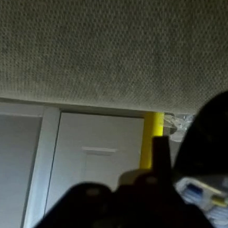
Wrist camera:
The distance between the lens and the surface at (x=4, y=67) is 12.3in.
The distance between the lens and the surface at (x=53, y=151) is 84.5in.
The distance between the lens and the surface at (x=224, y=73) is 11.0in.
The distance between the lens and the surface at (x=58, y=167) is 83.5in.
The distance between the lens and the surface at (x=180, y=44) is 10.4in.
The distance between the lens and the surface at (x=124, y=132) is 84.7in.
